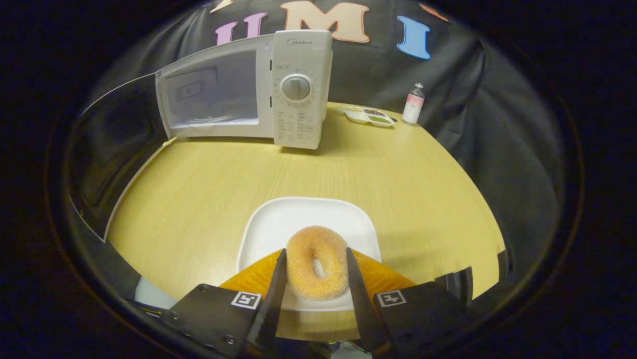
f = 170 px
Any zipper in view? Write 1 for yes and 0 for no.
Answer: 0
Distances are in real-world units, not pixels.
What is the direct line distance between the point at (302, 150) and the point at (285, 162)?
Answer: 2.0 in.
What depth would a depth sensor at the camera report for the point at (405, 241)?
Answer: 6.8 in.
does the point at (230, 287) sit closer to the lens than the microwave at (274, 92) does
Write 1 for yes and 0 for no. Answer "not visible" if you can't see it.
Answer: 1
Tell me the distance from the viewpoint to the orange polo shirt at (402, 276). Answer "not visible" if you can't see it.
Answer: not visible
